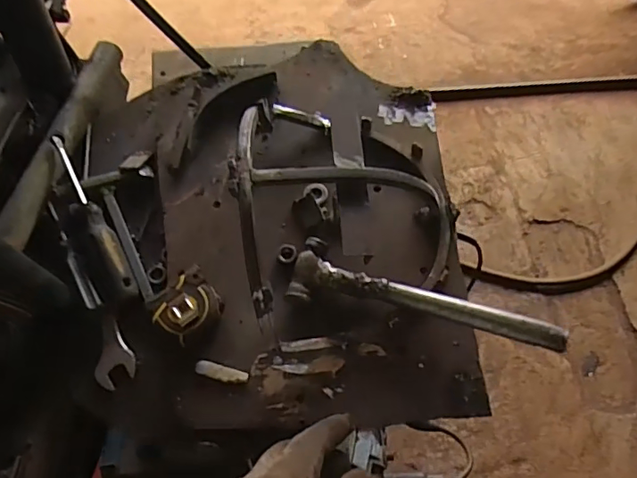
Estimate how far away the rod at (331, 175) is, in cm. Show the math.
Opposite edges: (239, 211), (448, 211)
True size across the view ≈ 18.6 cm
Size in pixels = 448 - 239 = 209 px
Focal length ≈ 520 px
Distance = focal length · true size / size in pixels = 520 · 18.6 / 209 = 46.3 cm
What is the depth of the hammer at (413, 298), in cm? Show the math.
Opposite edges: (293, 272), (562, 352)
True size across the view ≈ 24.6 cm
Size in pixels = √((562 - 293)² + (352 - 272)²) = 281 px
Distance = focal length · true size / size in pixels = 520 · 24.6 / 281 = 45.5 cm
